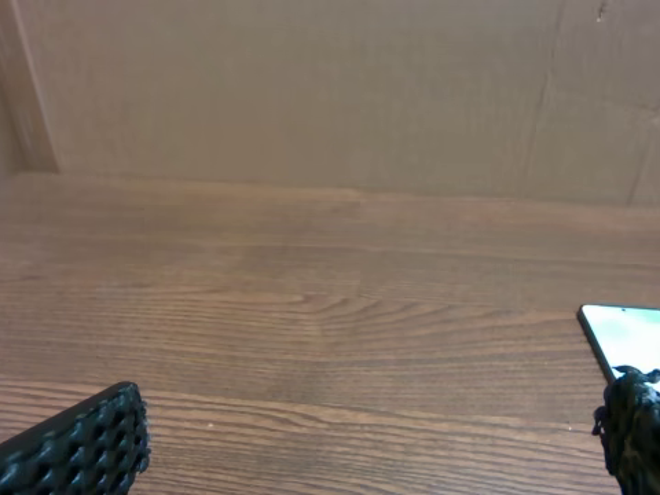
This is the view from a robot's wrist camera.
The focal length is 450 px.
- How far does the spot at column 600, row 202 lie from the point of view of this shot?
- approximately 57cm
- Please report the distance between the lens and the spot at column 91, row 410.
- approximately 7cm
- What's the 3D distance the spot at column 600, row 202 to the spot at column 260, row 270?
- approximately 45cm
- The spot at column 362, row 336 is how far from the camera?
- approximately 36cm
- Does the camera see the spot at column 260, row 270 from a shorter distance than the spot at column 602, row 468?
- no
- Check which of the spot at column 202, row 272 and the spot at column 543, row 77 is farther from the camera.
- the spot at column 543, row 77
